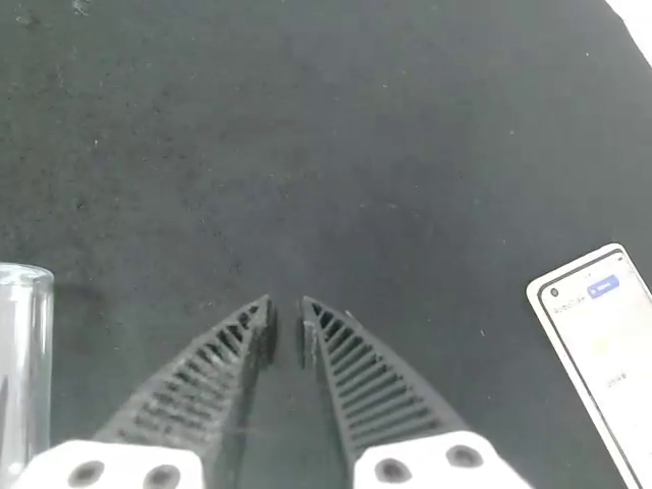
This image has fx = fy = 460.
For this image, is the camera closer to the spot at <612, 114> or not, when compared with the spot at <475, 248>? Return a boolean.
Answer:
False
Could you work out the distance between the spot at <134, 118> and the spot at <294, 100>? I need it in cm.
Answer:
~8.6 cm.
the spot at <354, 393> vs the spot at <186, 92>, which is further away
Answer:
The spot at <186, 92>.
So how far is the spot at <337, 69> from the spot at <612, 114>? I need it in cm.
Answer:
~17.9 cm.
what is distance of the spot at <294, 100> to the camera
I need it in cm.
Answer:
~26.2 cm.
What's the depth to the spot at <337, 69>? I need it in cm.
Answer:
~27.2 cm.
